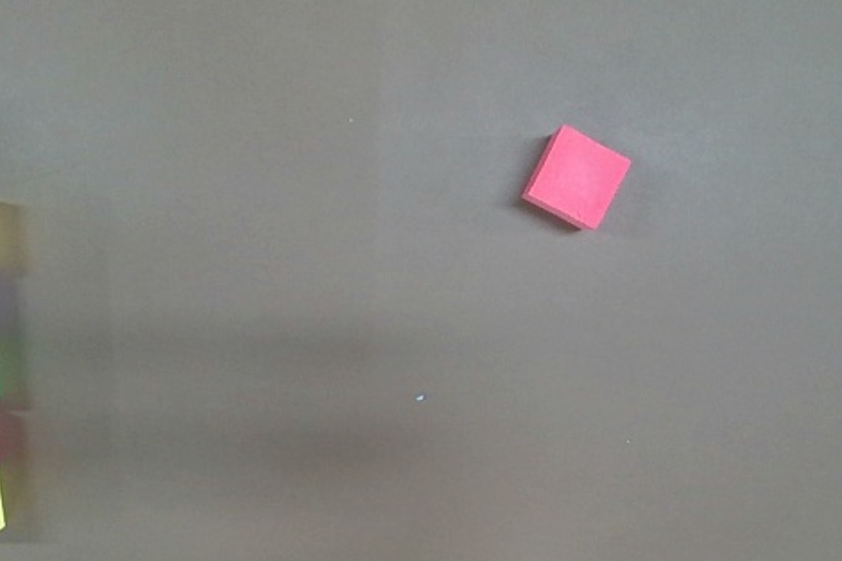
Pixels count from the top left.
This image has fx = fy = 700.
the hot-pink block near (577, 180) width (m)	0.063
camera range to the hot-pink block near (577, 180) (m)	0.542
